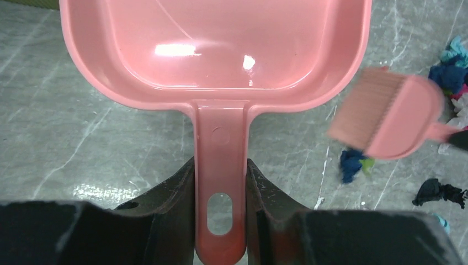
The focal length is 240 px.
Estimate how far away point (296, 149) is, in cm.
34.4
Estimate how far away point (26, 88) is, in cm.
25.4
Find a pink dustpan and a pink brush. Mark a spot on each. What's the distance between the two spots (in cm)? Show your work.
Pink dustpan: pixel (224, 61), depth ~ 13.8 cm
Pink brush: pixel (384, 122), depth ~ 32.5 cm
Difference across the image ~ 21.4 cm
Depth difference = 32.5 - 13.8 = 18.7 cm
Distance = sqrt(difference across the image**2 + depth difference**2) = sqrt(21.4**2 + 18.7**2) = 28.4 cm
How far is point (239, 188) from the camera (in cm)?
11.8
